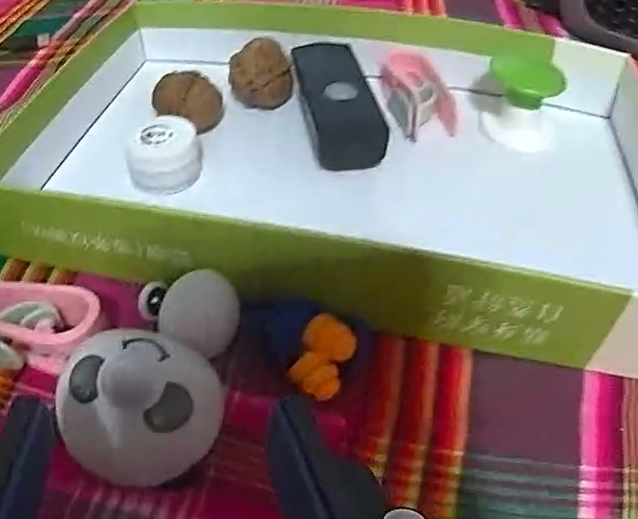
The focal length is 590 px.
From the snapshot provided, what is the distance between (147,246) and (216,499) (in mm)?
73

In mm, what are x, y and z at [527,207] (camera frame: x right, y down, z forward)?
(79, -19, 209)

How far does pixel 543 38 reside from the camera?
234 millimetres

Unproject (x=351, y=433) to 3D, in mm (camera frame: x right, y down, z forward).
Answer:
(10, 45, 150)

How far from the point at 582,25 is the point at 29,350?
1.059 ft

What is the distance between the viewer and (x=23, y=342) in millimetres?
150

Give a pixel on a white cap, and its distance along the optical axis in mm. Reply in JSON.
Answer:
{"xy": [163, 159], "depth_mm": 196}

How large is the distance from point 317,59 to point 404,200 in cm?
7.1

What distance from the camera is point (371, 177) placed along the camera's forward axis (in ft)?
0.713

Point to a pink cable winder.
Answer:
(25, 326)

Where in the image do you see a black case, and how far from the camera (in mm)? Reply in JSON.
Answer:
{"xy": [340, 106], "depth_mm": 210}

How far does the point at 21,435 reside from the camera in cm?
9.0

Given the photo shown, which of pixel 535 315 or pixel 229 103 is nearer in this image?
pixel 535 315

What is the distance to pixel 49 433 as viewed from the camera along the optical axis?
9.8 cm

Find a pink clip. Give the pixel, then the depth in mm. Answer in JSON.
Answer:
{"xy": [416, 92], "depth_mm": 231}

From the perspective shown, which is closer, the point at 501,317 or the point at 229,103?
the point at 501,317

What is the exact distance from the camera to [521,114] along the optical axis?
8.93 inches

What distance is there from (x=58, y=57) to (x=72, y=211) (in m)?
0.180

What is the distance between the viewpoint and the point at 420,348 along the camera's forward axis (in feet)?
0.553

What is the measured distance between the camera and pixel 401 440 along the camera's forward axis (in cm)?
14.9

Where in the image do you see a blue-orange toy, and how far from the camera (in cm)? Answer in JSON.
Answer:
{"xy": [311, 350], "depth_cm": 15.2}

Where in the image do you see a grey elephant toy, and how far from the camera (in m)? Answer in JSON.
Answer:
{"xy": [139, 402], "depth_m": 0.128}

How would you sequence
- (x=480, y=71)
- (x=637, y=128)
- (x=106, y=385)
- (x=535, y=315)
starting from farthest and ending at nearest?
1. (x=480, y=71)
2. (x=637, y=128)
3. (x=535, y=315)
4. (x=106, y=385)
